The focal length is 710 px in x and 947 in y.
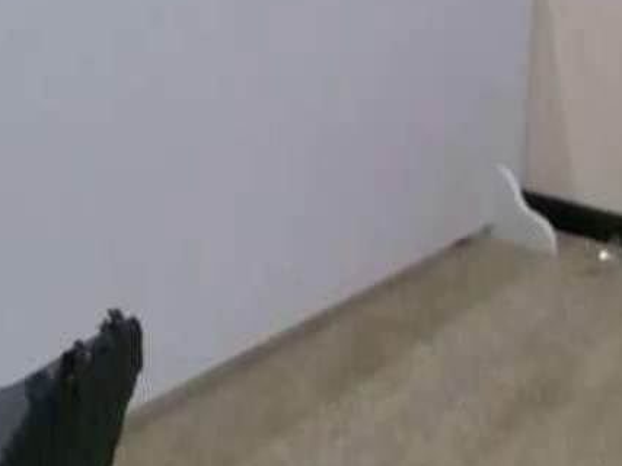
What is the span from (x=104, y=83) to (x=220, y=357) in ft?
0.951

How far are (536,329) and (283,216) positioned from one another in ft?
1.297

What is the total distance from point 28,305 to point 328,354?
39.5cm

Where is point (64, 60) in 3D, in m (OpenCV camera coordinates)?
(-0.228, -0.119, 0.708)

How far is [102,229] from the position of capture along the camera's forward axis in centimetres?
76.0

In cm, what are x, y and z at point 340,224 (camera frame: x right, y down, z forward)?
(4.4, -0.7, 103.0)

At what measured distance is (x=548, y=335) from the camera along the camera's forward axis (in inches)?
39.48

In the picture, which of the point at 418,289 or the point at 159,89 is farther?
the point at 418,289

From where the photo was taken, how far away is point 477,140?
1.266m

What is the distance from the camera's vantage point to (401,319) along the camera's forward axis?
3.464 ft

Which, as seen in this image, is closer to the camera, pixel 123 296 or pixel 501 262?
pixel 123 296

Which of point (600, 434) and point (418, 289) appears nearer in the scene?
point (600, 434)

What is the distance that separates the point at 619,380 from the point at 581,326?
14.5 centimetres

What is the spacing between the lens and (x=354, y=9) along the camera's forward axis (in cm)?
99.0

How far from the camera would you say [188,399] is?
87.3 cm

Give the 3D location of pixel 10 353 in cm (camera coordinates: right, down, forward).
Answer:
(-28.7, 8.9, 70.6)

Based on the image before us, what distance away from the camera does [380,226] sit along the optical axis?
43.21 inches

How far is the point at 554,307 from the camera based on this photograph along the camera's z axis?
1.079 meters

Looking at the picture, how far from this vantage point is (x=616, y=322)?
1035 mm

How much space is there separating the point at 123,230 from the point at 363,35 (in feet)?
1.353

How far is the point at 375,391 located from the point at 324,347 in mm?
121
